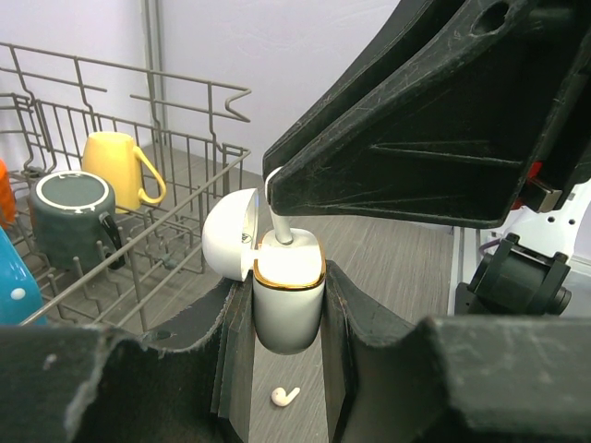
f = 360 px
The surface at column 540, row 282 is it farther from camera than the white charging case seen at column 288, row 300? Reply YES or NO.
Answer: YES.
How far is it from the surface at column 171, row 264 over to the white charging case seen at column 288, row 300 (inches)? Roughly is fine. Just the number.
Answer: 16
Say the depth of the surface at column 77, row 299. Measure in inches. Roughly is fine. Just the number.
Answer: 17
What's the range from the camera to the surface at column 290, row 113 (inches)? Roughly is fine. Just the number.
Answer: 29
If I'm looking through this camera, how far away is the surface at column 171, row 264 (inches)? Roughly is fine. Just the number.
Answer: 19
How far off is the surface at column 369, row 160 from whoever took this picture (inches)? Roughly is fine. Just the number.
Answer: 5
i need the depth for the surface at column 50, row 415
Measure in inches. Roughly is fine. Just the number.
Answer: 1
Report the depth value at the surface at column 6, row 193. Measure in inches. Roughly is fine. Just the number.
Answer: 18
